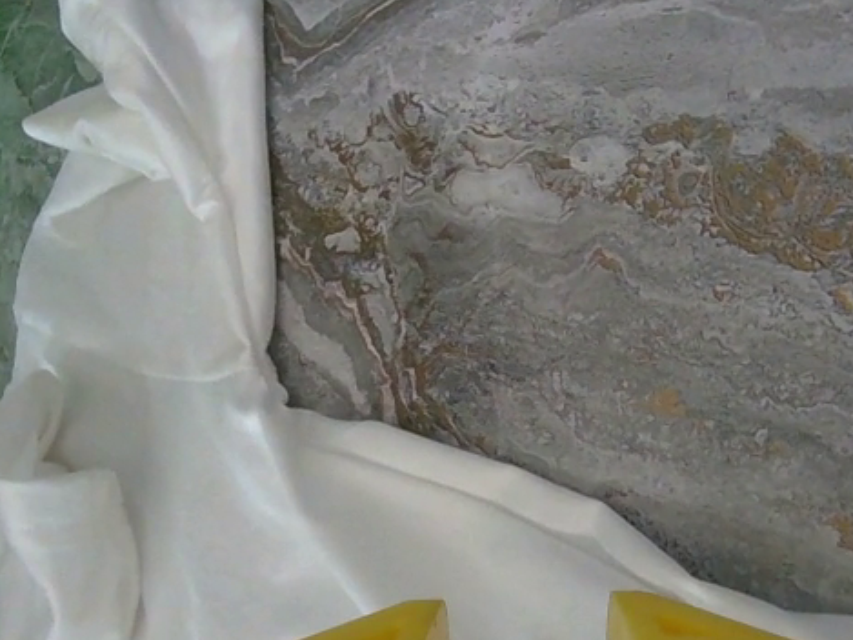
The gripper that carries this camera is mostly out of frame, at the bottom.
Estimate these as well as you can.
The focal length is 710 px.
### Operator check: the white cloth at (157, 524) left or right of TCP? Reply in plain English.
With respect to the fingers, the white cloth at (157, 524) is located on the left.

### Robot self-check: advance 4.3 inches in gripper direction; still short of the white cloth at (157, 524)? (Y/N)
Y

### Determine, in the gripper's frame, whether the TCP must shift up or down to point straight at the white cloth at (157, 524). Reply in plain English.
In the gripper frame, pointing straight at the white cloth at (157, 524) requires the gripper to move down.

